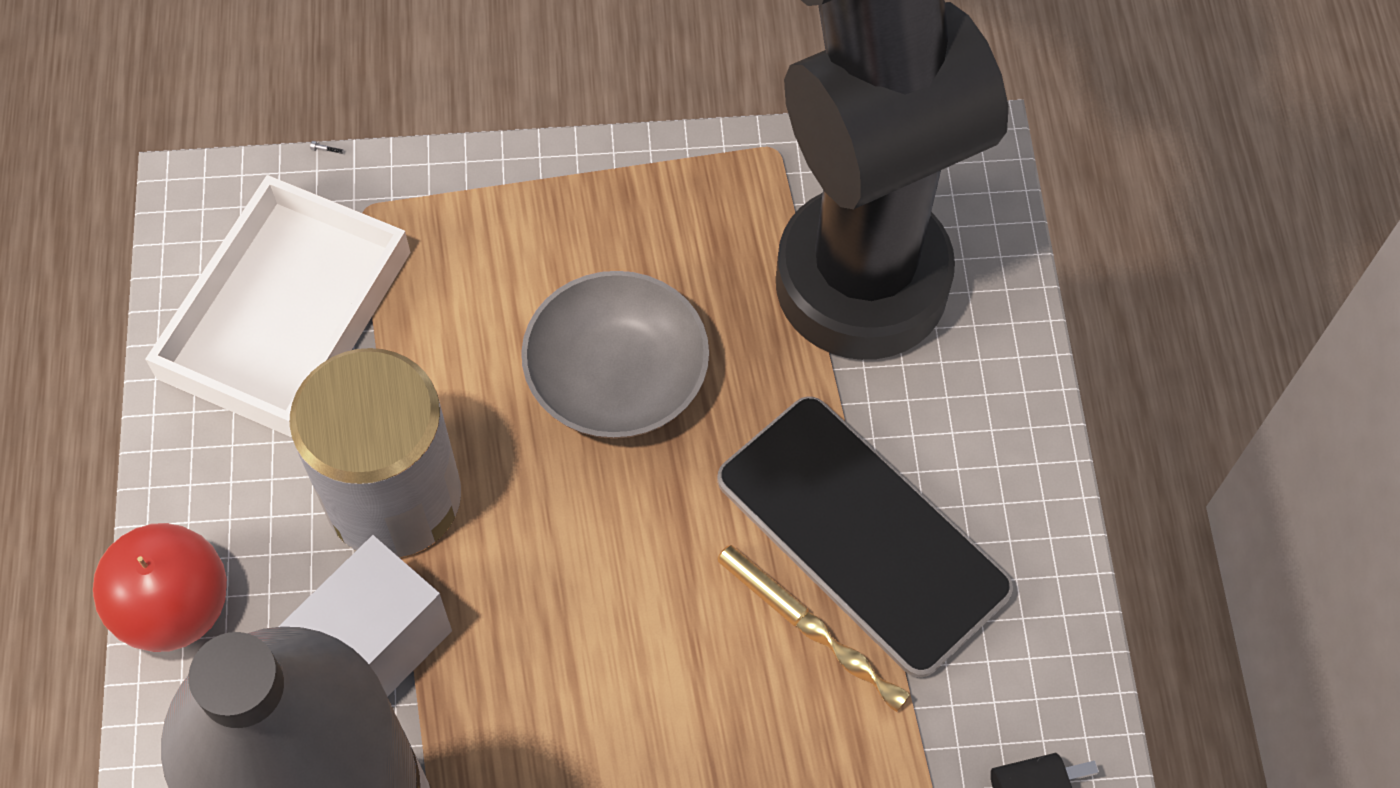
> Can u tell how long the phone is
Around 15.9 centimeters
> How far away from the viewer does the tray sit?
Around 105.0 centimeters
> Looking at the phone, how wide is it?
Around 7.7 centimeters
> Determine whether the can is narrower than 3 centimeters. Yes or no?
No
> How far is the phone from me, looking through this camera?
Around 98.6 centimeters
